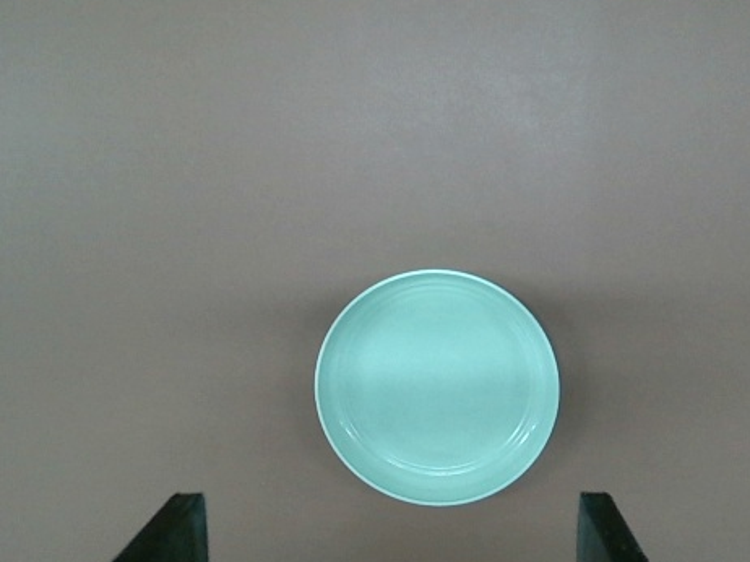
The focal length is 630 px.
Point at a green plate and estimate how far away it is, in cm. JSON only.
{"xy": [437, 371], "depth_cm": 52.3}
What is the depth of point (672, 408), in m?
0.520
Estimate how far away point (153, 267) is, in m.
0.529
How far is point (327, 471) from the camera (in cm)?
54.4
